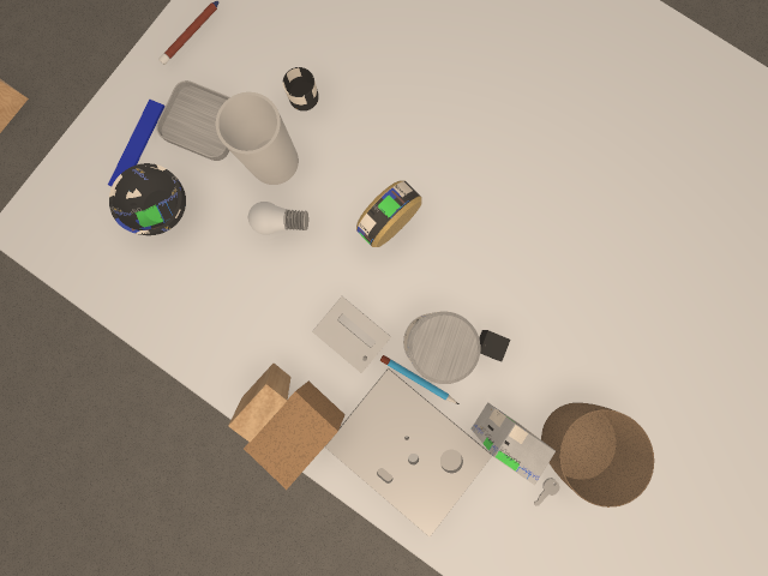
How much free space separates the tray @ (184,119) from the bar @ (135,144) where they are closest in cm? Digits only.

0.9

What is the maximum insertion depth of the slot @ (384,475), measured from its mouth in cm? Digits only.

0.7

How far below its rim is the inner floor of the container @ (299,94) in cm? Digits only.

2.8

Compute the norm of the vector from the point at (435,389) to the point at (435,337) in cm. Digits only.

12.3

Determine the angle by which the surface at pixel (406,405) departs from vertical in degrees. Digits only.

90

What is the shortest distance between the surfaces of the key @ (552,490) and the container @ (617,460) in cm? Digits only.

1.0

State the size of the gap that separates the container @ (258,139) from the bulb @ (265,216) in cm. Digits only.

3.0

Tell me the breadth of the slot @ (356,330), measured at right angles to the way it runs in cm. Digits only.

1.1

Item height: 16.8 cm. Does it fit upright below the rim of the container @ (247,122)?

no

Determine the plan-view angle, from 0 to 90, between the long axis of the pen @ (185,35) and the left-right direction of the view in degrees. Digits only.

50

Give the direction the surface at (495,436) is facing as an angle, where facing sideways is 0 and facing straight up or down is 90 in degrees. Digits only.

0

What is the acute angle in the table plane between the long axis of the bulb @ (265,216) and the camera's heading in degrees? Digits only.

86

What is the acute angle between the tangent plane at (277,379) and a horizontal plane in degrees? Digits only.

90

